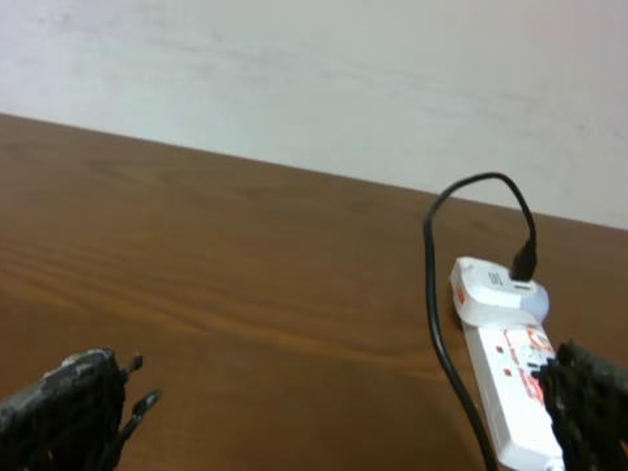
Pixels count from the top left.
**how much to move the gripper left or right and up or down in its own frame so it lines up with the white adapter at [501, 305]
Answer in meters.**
right 0.141 m / down 0.125 m

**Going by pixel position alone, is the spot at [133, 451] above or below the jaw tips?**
below

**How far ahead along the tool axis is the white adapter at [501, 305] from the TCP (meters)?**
roughly 0.219 m

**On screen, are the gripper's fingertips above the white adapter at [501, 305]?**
no

